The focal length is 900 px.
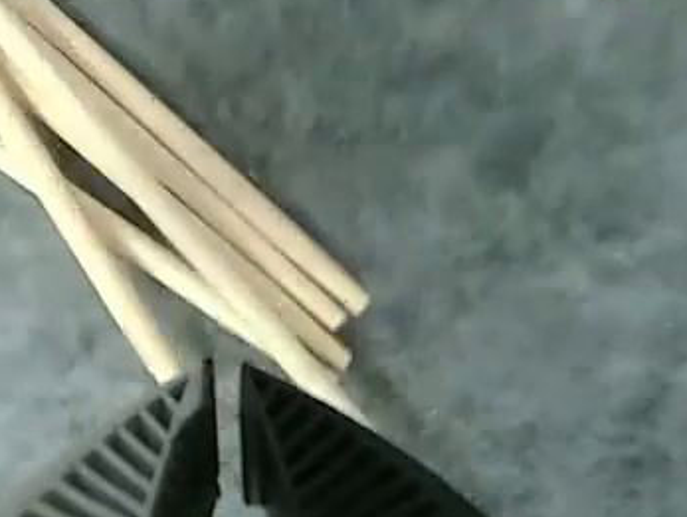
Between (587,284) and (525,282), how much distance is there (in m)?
0.011

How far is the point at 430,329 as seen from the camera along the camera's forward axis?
0.169 m

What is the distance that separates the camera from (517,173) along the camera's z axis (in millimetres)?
163

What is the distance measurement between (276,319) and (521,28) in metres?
0.068

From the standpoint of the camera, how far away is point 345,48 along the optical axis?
161 millimetres

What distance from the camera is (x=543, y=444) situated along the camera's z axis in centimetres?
17.2

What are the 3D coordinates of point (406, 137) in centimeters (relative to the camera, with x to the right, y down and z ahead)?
(1.1, -2.2, 16.3)

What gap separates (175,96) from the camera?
0.164 metres

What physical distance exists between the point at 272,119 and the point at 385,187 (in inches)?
0.95

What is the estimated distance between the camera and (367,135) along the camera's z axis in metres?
0.163

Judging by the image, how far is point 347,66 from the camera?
0.161 metres

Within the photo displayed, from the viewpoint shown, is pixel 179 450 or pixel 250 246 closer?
pixel 179 450

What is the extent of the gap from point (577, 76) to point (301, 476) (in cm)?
9.1

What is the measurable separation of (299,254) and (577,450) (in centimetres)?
6.3

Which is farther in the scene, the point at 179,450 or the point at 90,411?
the point at 90,411

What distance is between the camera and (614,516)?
0.569ft

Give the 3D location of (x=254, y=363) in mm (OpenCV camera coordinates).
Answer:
(-17, 20, 172)

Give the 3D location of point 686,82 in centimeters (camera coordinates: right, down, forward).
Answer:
(5.9, -3.0, 15.8)

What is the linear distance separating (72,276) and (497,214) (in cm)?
8.1

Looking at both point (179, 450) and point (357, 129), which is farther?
point (357, 129)

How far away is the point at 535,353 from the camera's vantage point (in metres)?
0.169
